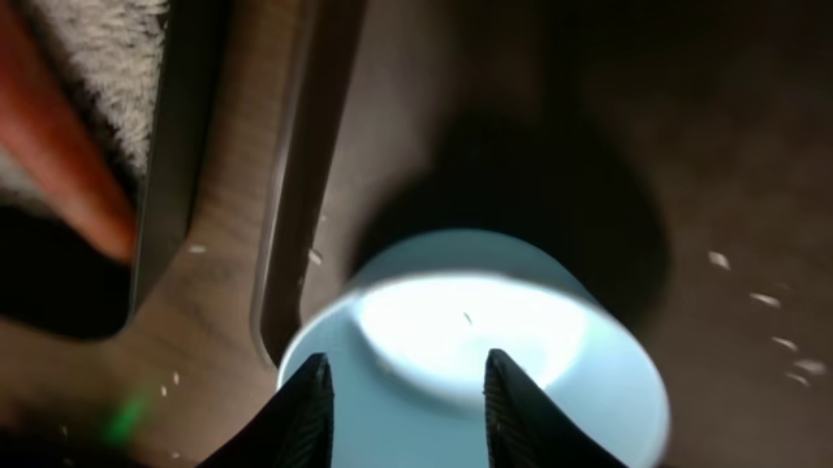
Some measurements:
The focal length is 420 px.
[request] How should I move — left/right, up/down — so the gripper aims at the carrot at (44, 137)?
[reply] Translate 4.6 inches to the left and 1.7 inches up.
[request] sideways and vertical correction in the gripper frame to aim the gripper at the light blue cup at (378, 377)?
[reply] Aligning the claw with the light blue cup at (378, 377) in the gripper frame takes 0.6 inches to the left and 2.3 inches down.
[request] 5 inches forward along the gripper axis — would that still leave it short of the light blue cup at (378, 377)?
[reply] no
